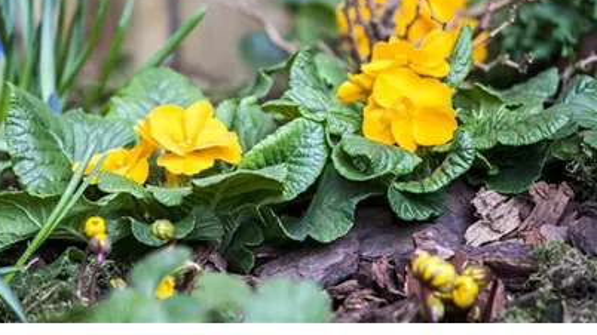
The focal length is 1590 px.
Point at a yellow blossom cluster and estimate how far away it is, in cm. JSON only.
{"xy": [174, 143], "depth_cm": 70.7}
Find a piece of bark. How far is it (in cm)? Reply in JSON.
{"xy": [317, 263], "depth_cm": 69.9}
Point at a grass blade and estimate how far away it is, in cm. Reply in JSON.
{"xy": [48, 37], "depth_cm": 85.6}
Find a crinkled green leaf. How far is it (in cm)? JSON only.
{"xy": [37, 211], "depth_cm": 70.7}
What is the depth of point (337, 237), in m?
0.71
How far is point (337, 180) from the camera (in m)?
0.72
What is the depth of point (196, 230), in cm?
70.2
